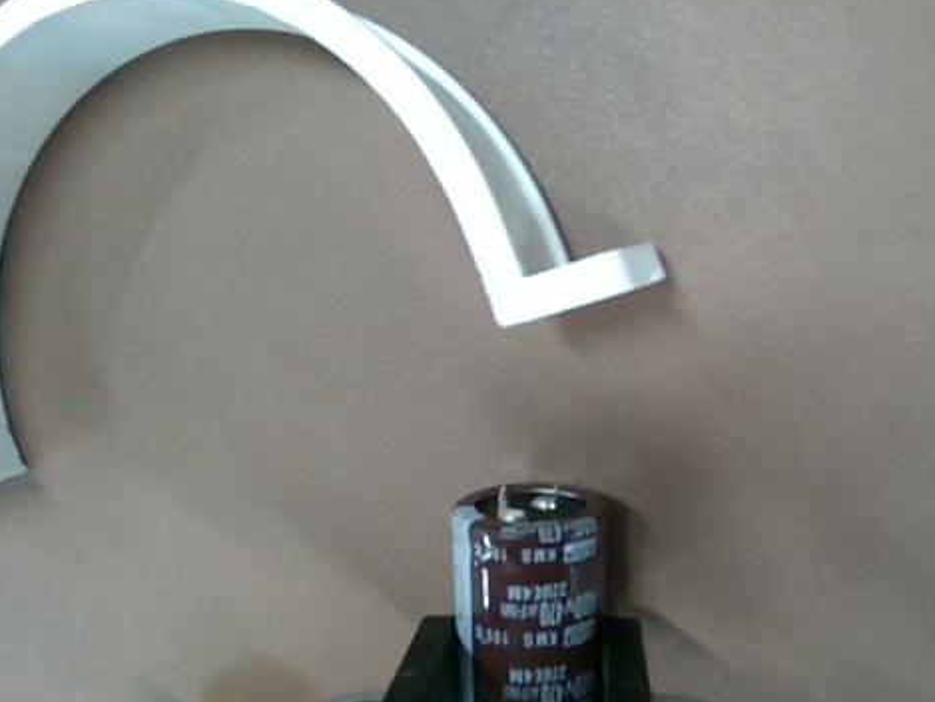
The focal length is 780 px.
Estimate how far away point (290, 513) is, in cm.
18.3
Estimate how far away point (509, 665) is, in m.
0.141
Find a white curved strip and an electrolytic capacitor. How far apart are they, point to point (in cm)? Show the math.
White curved strip: pixel (234, 10), depth ≈ 15.3 cm
Electrolytic capacitor: pixel (529, 611), depth ≈ 13.9 cm
Gap across the image ≈ 13.0 cm
Depth gap = 15.3 − 13.9 = 1.4 cm
Total distance = √(gap across the image² + depth gap²) = √(13.0² + 1.4²) = 13.1 cm
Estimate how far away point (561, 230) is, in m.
0.154
